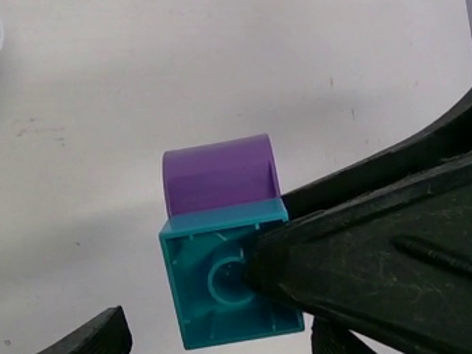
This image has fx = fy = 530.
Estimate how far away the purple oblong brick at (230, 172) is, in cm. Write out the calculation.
Actual size ≈ 2.9 cm
Endpoints: (164, 184), (275, 165)
Apparent size = sqrt((275 - 164)^2 + (184 - 165)^2) = 113 px
Depth = focal length * actual size / apparent size = 530 * 2.9 / 113 = 13.6 cm
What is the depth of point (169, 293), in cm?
34.0
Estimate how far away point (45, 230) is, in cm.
28.9
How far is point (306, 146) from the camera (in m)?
0.432
